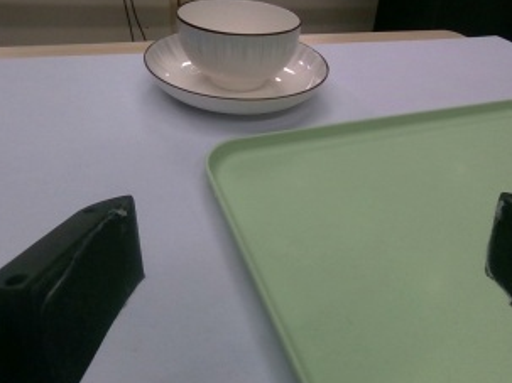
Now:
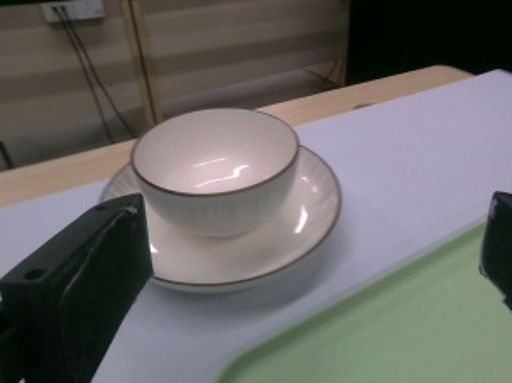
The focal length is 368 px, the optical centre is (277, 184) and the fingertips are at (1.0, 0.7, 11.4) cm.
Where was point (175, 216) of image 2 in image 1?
[202, 51]
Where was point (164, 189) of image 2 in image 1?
[198, 27]
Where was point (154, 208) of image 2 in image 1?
[186, 47]
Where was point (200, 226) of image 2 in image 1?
[219, 63]
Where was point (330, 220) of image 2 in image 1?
[316, 82]
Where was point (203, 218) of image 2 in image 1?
[223, 54]
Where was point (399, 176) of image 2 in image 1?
[382, 83]
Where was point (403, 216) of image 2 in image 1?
[376, 104]
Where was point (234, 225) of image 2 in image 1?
[243, 68]
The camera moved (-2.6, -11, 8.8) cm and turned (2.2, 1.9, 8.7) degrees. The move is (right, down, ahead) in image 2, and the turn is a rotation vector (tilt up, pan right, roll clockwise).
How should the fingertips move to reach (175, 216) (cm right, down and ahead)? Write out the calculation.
In image 1: (202, 51)
Lens distortion: small
Without the rotation = (202, 51) rotated by (-2.2, -1.9, -8.7) degrees = (172, 79)
Shift in y = 79 − 216 = -137 px
Pixels from centre = 79 − 184 = -105 px
Depth = (focal length × move down − pixels from centre × move ahead) ÷ shift = (368 × (-11) − (-105) × 8.8) ÷ (-137) = (-4048 − (-924)) ÷ (-137) = -3124 ÷ (-137) = 22.8 cm
Right of the camera = (x − centre x) × depth ÷ focal length = (175 − 277) × 22.8 ÷ 368 = -6.3 cm
Down from the camera = (y − centre y) × depth ÷ focal length = (216 − 184) × 22.8 ÷ 368 = 2.0 cm
From the fingertips = (right, down, depth) − fingertips = (-6.3, 2.0, 22.8) − (1.0, 0.7, 11.4) = (-7.3, 1.3, 11.4) cm
Would closing now pinch that exact spot? no
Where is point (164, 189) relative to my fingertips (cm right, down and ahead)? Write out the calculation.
In image 1: (198, 27)
Lens distortion: small
Without the rotation = (198, 27) rotated by (-2.2, -1.9, -8.7) degrees = (165, 57)
Shift in y = 57 − 189 = -132 px
Pixels from centre = 57 − 184 = -127 px
Depth = (focal length × move down − pixels from centre × move ahead) ÷ shift = (368 × (-11) − (-127) × 8.8) ÷ (-132) = (-4048 − (-1117.6)) ÷ (-132) = -2930.4 ÷ (-132) = 22.2 cm
Right of the camera = (x − centre x) × depth ÷ focal length = (164 − 277) × 22.2 ÷ 368 = -6.8 cm
Down from the camera = (y − centre y) × depth ÷ focal length = (189 − 184) × 22.2 ÷ 368 = 0.3 cm
From the fingertips = (right, down, depth) − fingertips = (-6.8, 0.3, 22.2) − (1.0, 0.7, 11.4) = (-7.8, -0.4, 10.8) cm
Would closing now pinch that exact spot? no
